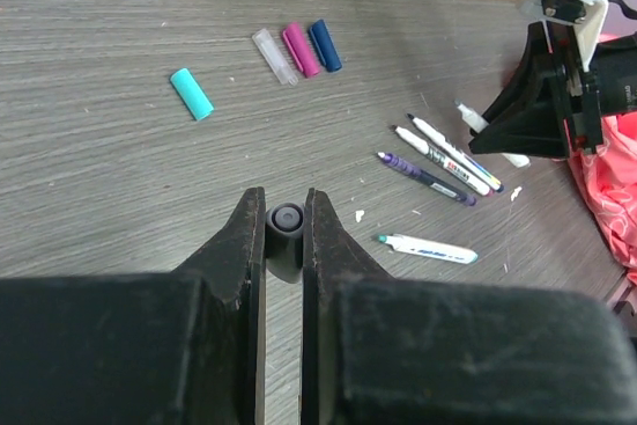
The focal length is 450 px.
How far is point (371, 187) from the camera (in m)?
0.34
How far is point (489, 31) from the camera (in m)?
0.56
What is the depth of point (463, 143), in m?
0.44
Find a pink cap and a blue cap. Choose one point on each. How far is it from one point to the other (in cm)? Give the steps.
Pink cap: at (296, 43), depth ≈ 33.2 cm
Blue cap: at (319, 36), depth ≈ 35.1 cm
Offset in the image plane ≈ 2.1 cm
Depth offset = 35.1 - 33.2 = 1.9 cm
Total distance = √(offset in the image plane² + depth offset²) = √(2.1² + 1.9²) = 2.8 cm
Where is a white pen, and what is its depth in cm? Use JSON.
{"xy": [435, 155], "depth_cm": 39.2}
